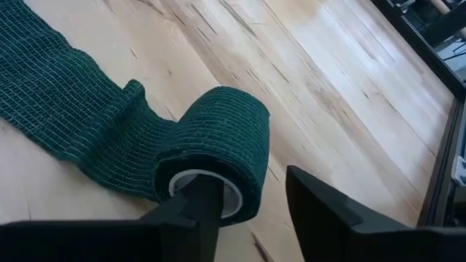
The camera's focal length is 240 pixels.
I want to touch the dark green bandage roll. How should I move, in my own frame?
a) right by 8.3 centimeters, down by 2.1 centimeters, forward by 1.6 centimeters
b) left by 8.3 centimeters, up by 2.1 centimeters, forward by 1.6 centimeters
c) right by 8.3 centimeters, up by 2.1 centimeters, forward by 1.6 centimeters
d) left by 8.3 centimeters, down by 2.1 centimeters, forward by 1.6 centimeters
b
